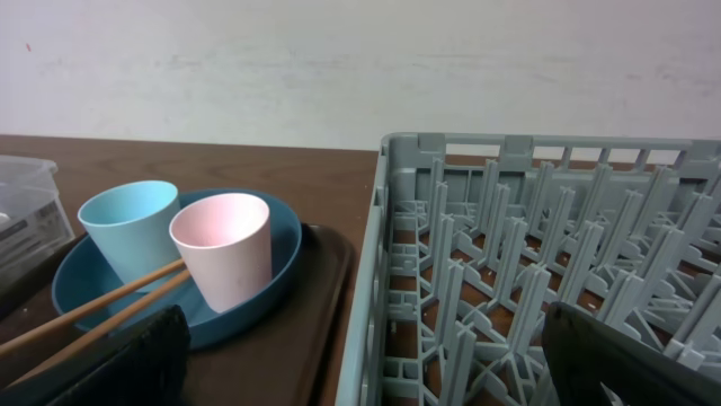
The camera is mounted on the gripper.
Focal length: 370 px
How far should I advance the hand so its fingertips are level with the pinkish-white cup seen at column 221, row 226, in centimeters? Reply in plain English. Moving straight along its axis, the tool tip reaches the level of the pinkish-white cup seen at column 221, row 226 after 20.3 cm.
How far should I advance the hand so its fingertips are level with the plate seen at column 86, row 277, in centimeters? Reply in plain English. Moving straight along its axis, the tool tip reaches the level of the plate seen at column 86, row 277 after 18.0 cm.
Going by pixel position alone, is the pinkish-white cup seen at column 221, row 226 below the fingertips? No.
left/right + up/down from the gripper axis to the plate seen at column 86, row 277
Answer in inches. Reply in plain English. To line the gripper up with the plate seen at column 86, row 277 in its own frame, it should move 9.1 in to the left and 4.6 in down.
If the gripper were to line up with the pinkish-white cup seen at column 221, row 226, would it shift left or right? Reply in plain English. In this image, the pinkish-white cup seen at column 221, row 226 sits on the gripper's left.
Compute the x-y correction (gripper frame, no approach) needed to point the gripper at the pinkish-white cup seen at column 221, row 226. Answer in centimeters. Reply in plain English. Aligning the claw with the pinkish-white cup seen at column 221, row 226 in the tool frame takes 11.8 cm to the left and 7.8 cm down.
